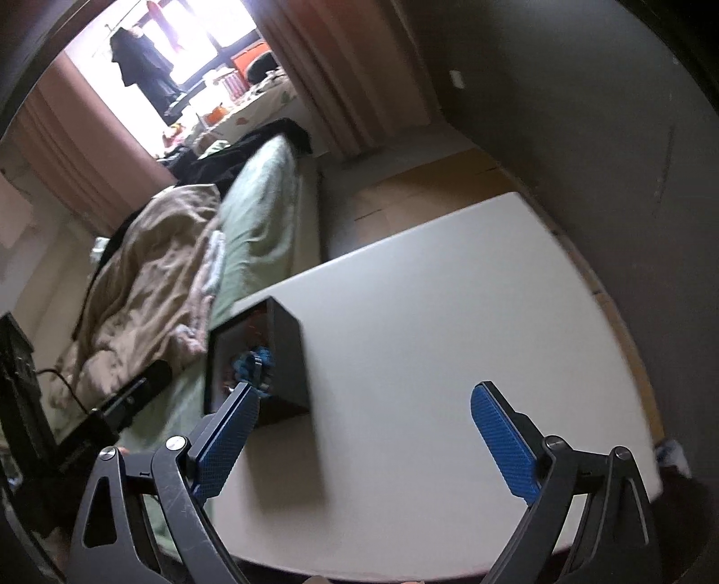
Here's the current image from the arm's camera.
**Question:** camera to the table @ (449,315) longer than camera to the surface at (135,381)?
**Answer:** yes

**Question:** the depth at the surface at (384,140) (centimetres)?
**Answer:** Relative to the camera, the surface at (384,140) sits at a depth of 137.2 centimetres.

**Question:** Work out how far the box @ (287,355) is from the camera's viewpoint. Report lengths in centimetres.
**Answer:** Seen from the camera, the box @ (287,355) lies at a depth of 26.1 centimetres.

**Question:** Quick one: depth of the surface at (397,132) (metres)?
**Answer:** From the lens, the surface at (397,132) is about 1.339 metres away.

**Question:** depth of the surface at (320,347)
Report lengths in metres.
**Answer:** Along the camera's viewing axis, the surface at (320,347) is 0.291 metres out.

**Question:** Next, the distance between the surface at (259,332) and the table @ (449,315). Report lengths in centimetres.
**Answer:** The surface at (259,332) and the table @ (449,315) sit about 19.8 centimetres from each other.

